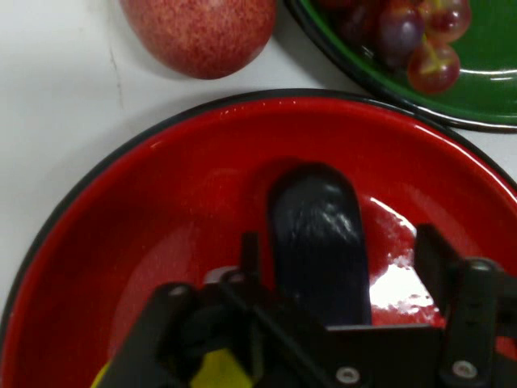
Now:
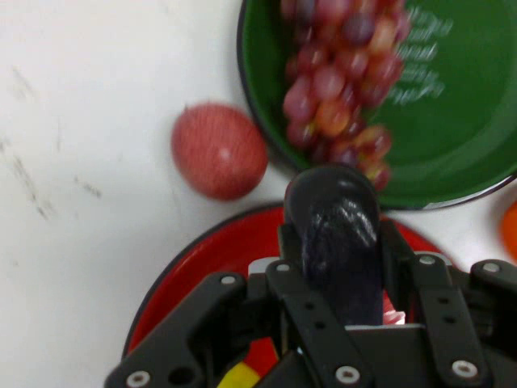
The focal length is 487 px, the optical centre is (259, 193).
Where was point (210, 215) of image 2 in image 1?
[171, 97]
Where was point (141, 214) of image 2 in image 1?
[60, 80]
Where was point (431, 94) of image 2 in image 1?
out of view
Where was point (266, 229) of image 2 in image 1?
[257, 129]
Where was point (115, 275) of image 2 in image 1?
[11, 168]
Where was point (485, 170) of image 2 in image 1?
out of view
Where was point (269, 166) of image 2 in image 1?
[269, 37]
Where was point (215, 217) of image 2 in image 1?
[178, 101]
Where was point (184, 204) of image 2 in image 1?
[131, 74]
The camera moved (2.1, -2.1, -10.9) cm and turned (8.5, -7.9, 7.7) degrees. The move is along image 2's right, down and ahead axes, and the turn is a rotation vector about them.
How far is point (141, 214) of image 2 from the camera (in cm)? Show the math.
In image 1: (60, 80)
Lens distortion: small
Corrected for the turn = (60, 80) rotated by (-8.5, 7.9, -7.7) degrees = (130, 179)
Shift in y = 179 - 214 = -35 px
Pixels from centre = 179 - 193 = -14 px
Depth = (focal length · move down - pixels from centre · move ahead) / shift = (487 · (-2.1) - (-14) · (-10.9)) / (-35) = (-1022.7 - 152.6) / (-35) = -1175.3 / (-35) = 33.6 cm
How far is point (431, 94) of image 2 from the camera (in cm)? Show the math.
In image 1: out of view, so can't triangulate
Depth by eye ≈ 33.2 cm
